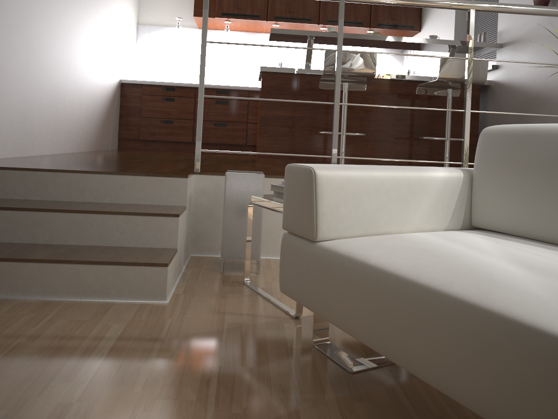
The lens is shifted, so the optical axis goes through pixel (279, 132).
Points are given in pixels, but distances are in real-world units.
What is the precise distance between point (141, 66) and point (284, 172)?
380cm

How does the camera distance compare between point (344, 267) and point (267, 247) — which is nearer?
point (344, 267)

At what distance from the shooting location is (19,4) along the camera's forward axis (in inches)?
119

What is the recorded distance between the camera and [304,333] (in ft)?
5.28

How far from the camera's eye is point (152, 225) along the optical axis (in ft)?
6.83

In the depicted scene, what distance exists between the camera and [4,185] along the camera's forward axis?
7.49 feet

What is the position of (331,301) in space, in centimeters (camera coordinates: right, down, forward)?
(13, 42, 120)

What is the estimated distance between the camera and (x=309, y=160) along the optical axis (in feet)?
12.9

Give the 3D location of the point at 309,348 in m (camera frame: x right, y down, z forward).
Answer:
(0.09, 0.67, 1.50)

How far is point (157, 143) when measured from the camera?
5.53 m

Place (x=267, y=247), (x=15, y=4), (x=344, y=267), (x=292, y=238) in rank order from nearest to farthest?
(x=344, y=267) → (x=292, y=238) → (x=267, y=247) → (x=15, y=4)

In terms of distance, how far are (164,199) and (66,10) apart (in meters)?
2.25

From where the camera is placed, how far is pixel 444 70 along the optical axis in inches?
133

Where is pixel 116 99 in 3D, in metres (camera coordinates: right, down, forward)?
(-1.82, -0.38, 5.37)

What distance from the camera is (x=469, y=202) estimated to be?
158 cm

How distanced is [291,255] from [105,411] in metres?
0.59

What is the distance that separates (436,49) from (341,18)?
1676 mm

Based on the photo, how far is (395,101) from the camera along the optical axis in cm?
398

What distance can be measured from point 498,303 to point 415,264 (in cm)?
23

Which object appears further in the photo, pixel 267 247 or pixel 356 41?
pixel 356 41

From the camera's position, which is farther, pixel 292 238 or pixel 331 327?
pixel 331 327

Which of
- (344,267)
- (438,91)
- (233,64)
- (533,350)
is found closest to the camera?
(533,350)

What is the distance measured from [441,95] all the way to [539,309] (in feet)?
10.4
